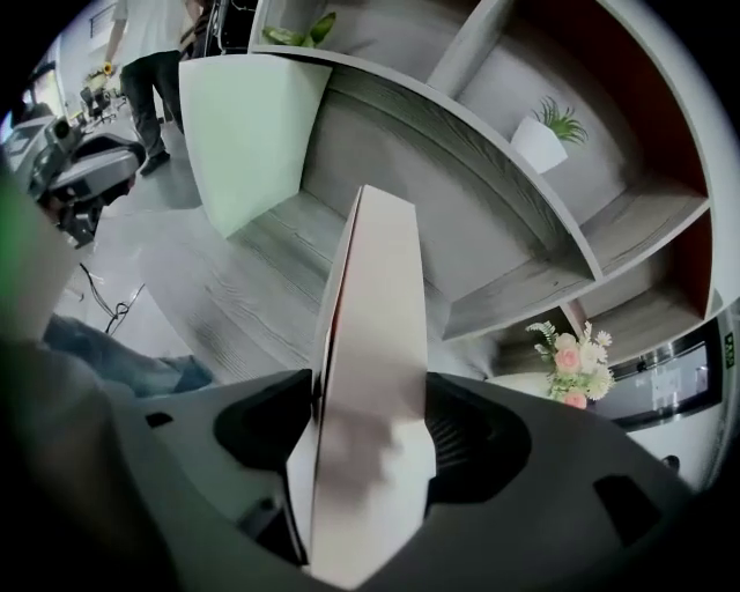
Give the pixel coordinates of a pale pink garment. Not in the image
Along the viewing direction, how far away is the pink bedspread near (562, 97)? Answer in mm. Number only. Not in frame
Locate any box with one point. (376, 302)
